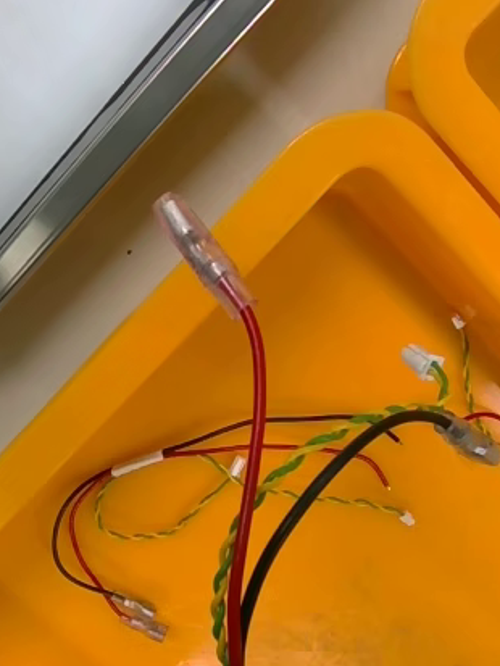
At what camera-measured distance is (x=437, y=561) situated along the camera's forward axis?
10.72 inches

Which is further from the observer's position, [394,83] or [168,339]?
[394,83]

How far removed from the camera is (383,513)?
0.268m

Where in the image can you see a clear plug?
(199,253)

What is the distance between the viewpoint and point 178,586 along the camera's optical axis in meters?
0.276

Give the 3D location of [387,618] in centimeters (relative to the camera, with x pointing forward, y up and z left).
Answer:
(27.9, -13.0, -6.3)

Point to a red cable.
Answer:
(250, 491)

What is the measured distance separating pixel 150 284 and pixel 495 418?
14.9 cm

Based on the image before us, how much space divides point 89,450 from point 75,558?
5.3 centimetres

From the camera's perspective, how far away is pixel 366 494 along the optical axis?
10.46 inches

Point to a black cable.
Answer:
(307, 499)

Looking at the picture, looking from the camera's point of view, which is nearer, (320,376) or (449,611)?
(320,376)

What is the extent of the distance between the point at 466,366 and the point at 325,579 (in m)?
0.111

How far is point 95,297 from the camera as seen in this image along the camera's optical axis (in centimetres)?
25.4

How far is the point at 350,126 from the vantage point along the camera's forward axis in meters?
0.175

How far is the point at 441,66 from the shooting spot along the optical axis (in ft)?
0.565

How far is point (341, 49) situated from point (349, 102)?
0.018 m

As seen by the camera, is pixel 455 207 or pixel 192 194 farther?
pixel 192 194

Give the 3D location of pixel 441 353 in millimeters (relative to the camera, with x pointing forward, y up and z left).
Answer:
(255, -9, -76)

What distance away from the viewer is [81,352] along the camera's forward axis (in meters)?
0.259
